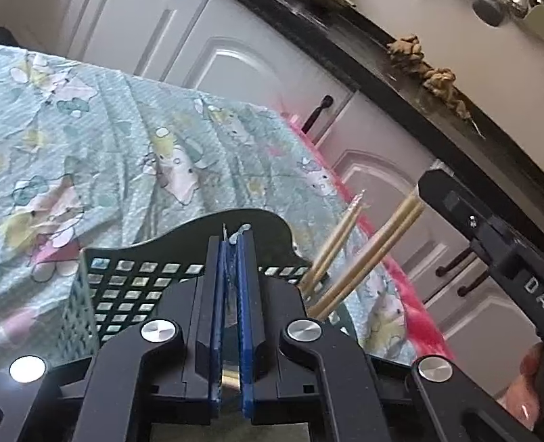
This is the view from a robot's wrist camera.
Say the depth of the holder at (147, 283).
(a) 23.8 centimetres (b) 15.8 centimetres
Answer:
a
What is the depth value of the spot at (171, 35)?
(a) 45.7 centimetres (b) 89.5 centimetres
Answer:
b
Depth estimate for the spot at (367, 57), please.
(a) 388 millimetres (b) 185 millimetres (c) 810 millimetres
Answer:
c
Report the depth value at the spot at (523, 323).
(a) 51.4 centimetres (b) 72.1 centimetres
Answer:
b
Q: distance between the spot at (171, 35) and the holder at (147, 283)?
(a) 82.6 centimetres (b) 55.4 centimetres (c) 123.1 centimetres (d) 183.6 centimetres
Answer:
a
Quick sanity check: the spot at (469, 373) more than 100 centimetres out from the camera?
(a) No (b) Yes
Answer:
a
